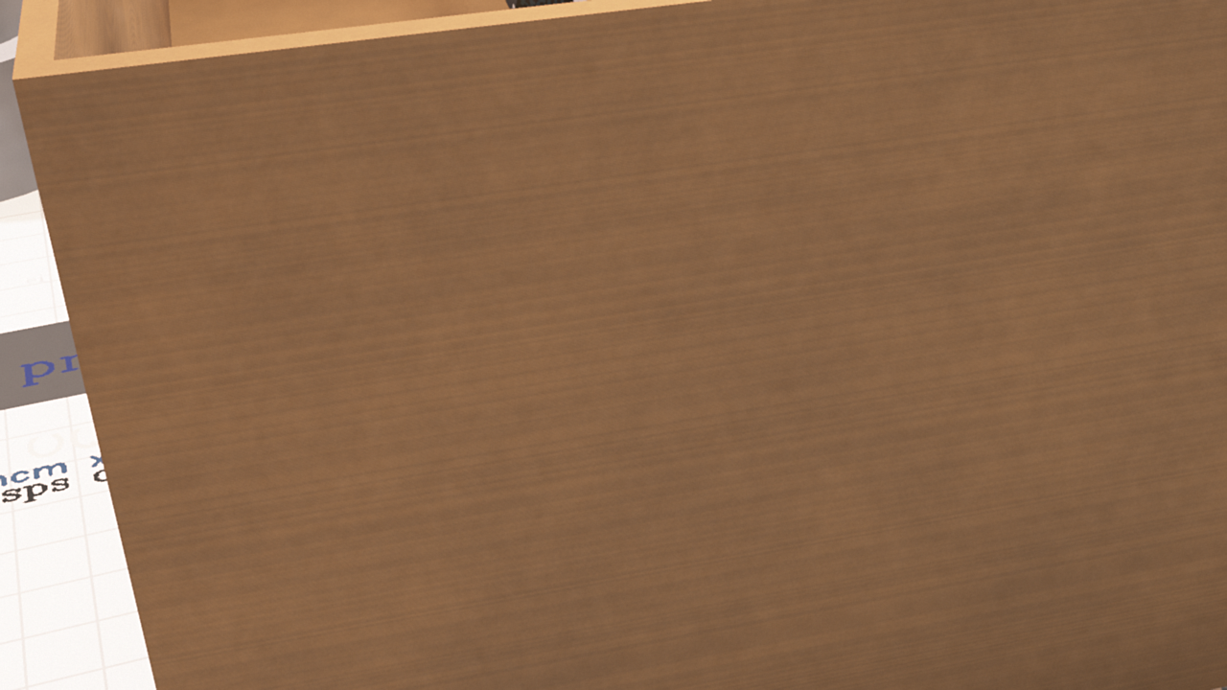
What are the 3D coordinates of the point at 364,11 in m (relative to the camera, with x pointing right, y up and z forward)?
(-0.105, 0.140, 0.693)

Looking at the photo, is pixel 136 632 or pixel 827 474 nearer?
pixel 827 474

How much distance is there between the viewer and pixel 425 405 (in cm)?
26.7

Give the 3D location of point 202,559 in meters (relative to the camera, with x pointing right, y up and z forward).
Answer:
(-0.068, -0.035, 0.272)

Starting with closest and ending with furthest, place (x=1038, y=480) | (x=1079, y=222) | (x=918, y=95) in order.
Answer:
(x=918, y=95) → (x=1079, y=222) → (x=1038, y=480)

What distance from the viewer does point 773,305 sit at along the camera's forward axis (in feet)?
0.897

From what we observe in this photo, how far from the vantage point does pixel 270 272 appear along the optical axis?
0.811 feet

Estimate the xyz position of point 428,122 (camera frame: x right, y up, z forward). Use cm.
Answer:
(-2.7, 3.3, 24.1)

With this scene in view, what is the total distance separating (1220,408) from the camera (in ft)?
1.024

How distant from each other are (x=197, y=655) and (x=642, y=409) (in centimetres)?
8.7

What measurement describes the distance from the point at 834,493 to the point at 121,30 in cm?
19.8

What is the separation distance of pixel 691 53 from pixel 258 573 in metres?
0.113

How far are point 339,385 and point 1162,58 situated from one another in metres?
0.143

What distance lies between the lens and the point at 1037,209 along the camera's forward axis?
277 millimetres

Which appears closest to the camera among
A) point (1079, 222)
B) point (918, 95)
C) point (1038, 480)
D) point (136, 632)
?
point (918, 95)

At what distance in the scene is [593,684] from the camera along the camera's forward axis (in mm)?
309

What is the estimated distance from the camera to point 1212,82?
10.70 inches

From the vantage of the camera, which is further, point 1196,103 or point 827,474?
point 827,474

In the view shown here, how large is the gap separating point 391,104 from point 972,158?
9.6 cm

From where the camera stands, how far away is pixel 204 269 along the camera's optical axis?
0.244 meters

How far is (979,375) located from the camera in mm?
293

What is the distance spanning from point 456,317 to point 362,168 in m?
0.030

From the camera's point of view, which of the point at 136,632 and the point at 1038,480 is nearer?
the point at 1038,480
